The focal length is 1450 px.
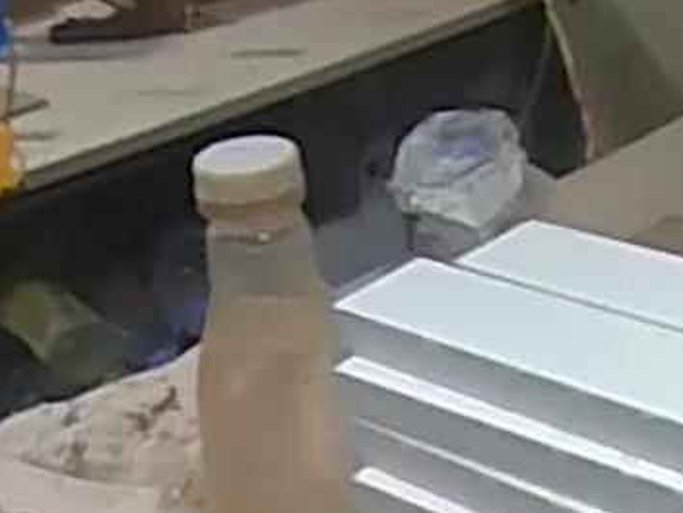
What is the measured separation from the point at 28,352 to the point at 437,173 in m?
0.977

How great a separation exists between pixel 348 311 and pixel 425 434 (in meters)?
0.049

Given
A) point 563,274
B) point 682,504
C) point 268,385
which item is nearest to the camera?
point 682,504

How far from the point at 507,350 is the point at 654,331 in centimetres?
4.3

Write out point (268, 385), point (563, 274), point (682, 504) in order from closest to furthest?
1. point (682, 504)
2. point (563, 274)
3. point (268, 385)

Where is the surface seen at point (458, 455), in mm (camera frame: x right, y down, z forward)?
(34, 57, 420)

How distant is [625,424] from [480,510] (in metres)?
0.060

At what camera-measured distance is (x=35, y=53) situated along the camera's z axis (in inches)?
82.87

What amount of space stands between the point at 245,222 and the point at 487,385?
0.174 m

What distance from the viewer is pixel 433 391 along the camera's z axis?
0.427 meters

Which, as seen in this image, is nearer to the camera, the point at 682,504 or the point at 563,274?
the point at 682,504

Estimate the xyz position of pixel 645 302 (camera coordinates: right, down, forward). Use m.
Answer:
(0.090, 0.014, 0.427)

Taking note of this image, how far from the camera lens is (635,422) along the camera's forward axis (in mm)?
372

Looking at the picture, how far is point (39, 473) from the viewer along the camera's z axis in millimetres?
834

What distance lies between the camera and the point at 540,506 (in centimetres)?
39.9

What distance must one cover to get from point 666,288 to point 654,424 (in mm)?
79

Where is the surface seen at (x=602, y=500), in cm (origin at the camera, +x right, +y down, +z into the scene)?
(6.9, 6.4, 38.1)

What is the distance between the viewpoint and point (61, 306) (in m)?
1.752

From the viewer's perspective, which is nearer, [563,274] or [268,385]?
[563,274]

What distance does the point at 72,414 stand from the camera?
883 millimetres

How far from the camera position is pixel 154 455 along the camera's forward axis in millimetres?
828

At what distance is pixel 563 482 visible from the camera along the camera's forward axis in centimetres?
39.1
